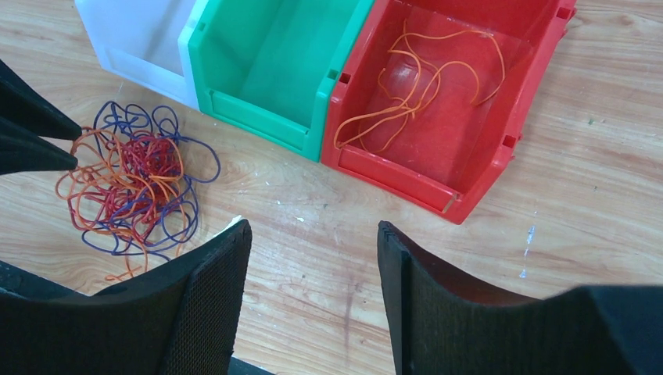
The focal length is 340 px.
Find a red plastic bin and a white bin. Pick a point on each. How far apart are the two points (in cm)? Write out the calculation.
Red plastic bin: at (445, 159), depth: about 28.5 cm
White bin: at (139, 30), depth: about 33.7 cm
Difference across the image: about 32.0 cm
Depth difference = 33.7 - 28.5 = 5.2 cm
Straight-line distance = sqrt(difference across the image^2 + depth difference^2) = sqrt(32.0^2 + 5.2^2) = 32.4 cm
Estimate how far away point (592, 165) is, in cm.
26.6
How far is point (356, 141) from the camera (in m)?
0.30
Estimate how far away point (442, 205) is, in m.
0.25
